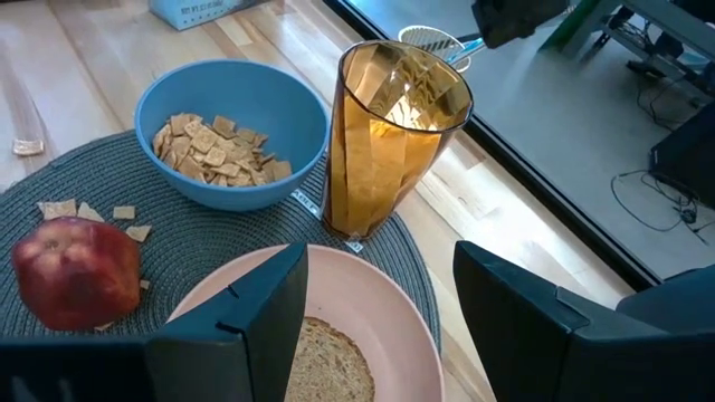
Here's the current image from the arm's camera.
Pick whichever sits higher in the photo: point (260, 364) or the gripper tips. the gripper tips
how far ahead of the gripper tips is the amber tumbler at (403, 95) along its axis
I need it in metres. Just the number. 0.183
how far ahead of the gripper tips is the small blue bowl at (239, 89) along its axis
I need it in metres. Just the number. 0.268
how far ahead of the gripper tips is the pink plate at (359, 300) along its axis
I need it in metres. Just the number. 0.156
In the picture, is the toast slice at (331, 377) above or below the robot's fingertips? below
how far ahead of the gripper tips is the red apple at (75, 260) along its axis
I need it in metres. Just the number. 0.079
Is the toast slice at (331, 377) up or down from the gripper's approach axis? down
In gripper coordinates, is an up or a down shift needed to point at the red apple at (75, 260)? down
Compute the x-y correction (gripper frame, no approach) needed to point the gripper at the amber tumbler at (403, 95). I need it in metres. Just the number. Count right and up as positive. [0.024, 0.034]
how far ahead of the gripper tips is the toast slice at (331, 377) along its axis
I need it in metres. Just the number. 0.105
